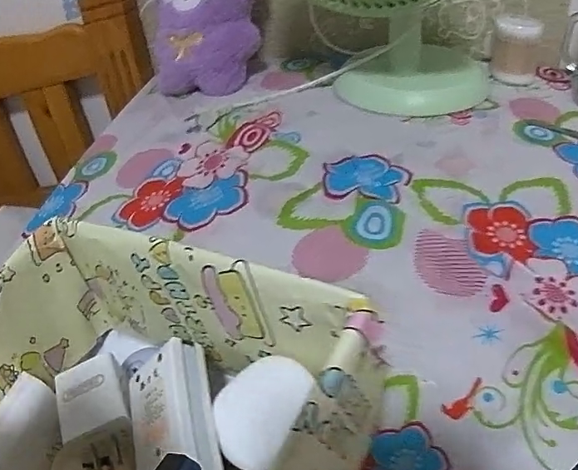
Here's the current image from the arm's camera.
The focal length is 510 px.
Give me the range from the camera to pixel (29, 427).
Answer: 23.4 centimetres
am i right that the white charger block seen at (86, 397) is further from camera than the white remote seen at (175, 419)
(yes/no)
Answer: yes
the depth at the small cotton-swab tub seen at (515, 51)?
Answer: 52.3 centimetres
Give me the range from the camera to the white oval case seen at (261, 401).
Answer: 21.8 centimetres
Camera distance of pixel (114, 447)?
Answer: 24.1 centimetres
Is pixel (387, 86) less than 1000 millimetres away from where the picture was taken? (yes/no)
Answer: yes
